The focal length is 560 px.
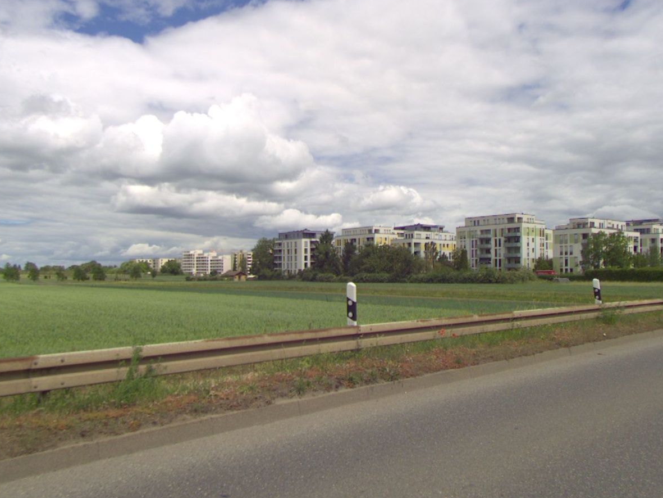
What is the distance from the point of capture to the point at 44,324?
2161cm

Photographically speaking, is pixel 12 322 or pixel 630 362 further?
pixel 12 322

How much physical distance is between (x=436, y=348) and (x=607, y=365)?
2.75 metres

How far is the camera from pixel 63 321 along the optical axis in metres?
22.8

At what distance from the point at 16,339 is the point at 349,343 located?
14.8m

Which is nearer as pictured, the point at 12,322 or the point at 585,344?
the point at 585,344

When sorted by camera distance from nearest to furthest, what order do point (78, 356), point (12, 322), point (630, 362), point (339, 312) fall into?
point (630, 362), point (78, 356), point (12, 322), point (339, 312)

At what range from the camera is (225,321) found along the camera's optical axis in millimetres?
22659

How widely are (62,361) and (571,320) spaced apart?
35.3 feet

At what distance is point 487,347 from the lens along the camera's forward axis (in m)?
8.27

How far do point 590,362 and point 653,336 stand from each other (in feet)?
14.0

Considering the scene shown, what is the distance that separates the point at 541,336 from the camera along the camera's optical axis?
9.53 meters

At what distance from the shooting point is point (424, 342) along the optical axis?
8.24m

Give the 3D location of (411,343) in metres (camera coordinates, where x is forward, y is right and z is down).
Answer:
(8.24, 1.16, 1.34)

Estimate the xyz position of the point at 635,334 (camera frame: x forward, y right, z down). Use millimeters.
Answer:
(11448, 6032, 1645)

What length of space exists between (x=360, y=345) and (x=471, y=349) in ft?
5.92

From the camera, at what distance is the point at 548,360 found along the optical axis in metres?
8.81

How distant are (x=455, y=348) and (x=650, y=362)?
3.35m

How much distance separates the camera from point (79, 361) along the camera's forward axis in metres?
11.9

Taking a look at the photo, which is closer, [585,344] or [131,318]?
[585,344]

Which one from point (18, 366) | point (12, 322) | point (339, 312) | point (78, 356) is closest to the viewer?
point (18, 366)

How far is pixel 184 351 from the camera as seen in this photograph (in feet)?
45.5

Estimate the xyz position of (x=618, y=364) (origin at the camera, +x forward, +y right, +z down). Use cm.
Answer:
(860, 429, 167)
